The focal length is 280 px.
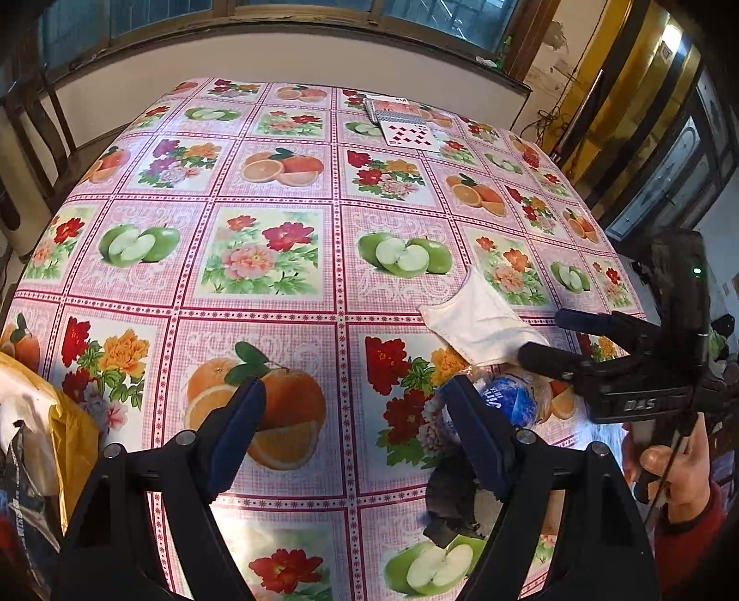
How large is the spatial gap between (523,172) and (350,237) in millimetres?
413

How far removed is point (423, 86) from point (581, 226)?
0.975 meters

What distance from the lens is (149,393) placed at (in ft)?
0.479

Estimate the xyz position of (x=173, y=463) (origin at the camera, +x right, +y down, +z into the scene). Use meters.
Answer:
(-0.051, 0.045, 0.058)

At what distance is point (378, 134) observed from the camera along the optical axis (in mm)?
362

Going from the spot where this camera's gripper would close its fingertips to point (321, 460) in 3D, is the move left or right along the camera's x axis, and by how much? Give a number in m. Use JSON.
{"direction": "left", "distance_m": 0.020}

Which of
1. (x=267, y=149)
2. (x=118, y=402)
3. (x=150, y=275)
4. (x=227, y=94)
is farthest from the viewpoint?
(x=227, y=94)

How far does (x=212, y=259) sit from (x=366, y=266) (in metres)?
0.126

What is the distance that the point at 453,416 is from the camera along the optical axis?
3.95 inches

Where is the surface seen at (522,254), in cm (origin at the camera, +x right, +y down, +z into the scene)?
(19.7, -5.7, 29.1)

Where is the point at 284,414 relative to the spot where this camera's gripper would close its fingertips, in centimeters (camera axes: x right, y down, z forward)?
(-4.3, 3.4, 3.2)

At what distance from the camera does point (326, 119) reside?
365 millimetres

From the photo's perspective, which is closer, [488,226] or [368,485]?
[368,485]

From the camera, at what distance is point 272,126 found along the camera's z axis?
32.7cm

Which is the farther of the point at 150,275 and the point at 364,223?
the point at 364,223

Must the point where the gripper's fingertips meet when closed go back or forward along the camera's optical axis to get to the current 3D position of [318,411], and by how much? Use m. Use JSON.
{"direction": "forward", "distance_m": 0.037}

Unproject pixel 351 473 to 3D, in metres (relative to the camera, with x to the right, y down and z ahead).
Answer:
(-0.002, 0.103, 0.151)

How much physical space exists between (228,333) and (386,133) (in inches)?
13.41

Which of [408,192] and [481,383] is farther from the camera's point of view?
[408,192]

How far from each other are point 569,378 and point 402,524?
0.438 ft

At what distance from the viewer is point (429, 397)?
0.607ft

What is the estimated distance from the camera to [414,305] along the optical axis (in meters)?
0.219

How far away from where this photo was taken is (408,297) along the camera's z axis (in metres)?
0.222

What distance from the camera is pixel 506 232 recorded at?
304mm

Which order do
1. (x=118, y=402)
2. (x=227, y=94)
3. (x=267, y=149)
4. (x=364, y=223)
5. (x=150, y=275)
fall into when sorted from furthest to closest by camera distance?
(x=227, y=94)
(x=267, y=149)
(x=364, y=223)
(x=150, y=275)
(x=118, y=402)

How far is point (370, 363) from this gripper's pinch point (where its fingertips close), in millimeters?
61
